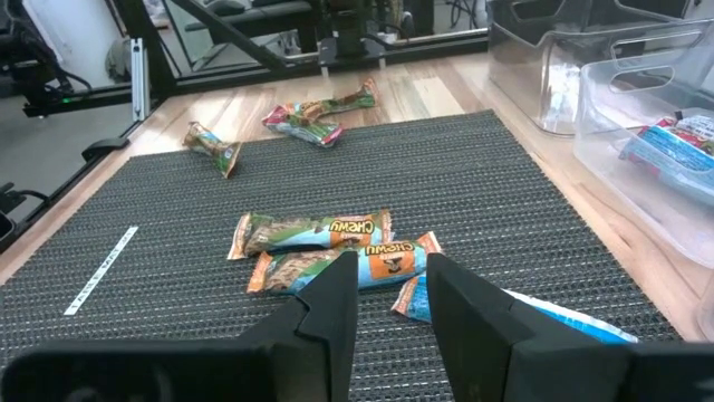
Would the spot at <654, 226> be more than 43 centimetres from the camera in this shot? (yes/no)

No.

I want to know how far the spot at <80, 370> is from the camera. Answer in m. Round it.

Somewhere near 0.04 metres.

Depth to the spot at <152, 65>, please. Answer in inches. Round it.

It's about 26 inches away.

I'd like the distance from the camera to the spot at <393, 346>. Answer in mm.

Estimated at 218 millimetres.

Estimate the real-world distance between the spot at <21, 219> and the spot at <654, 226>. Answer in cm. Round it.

60 centimetres

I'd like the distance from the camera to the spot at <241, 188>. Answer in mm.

Around 391 millimetres.

